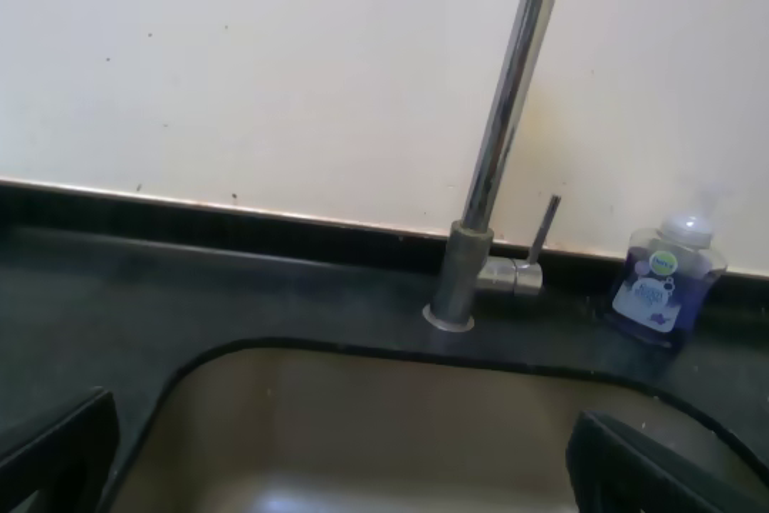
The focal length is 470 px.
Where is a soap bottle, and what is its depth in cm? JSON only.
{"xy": [675, 265], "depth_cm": 42.9}
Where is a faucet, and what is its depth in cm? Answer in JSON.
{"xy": [473, 271], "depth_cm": 41.1}
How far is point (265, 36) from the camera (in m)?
0.427
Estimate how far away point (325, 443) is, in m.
0.431
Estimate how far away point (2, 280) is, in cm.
41.2
